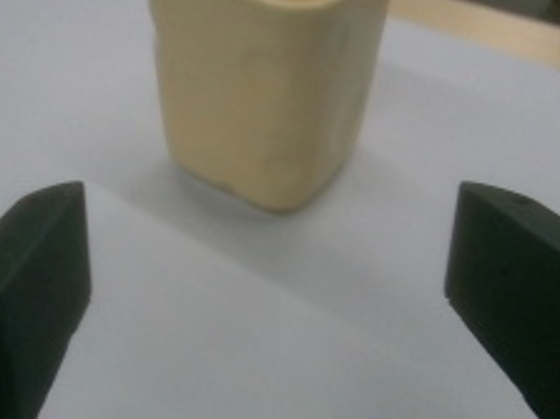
What's the camera depth reading for the spot at pixel (x=280, y=166)?
Options: 0.11 metres | 0.24 metres
0.24 metres
What's the camera depth reading for the spot at pixel (x=237, y=272)?
Options: 0.43 metres | 0.24 metres | 0.77 metres | 0.13 metres
0.24 metres
What's the camera depth reading for the spot at pixel (x=400, y=23)?
Options: 0.39 metres | 0.20 metres
0.39 metres
What's the camera depth reading for the spot at pixel (x=262, y=154)?
Options: 0.40 metres | 0.23 metres
0.23 metres
What's the camera depth reading for the spot at pixel (x=287, y=56)?
Options: 0.10 metres | 0.19 metres
0.19 metres
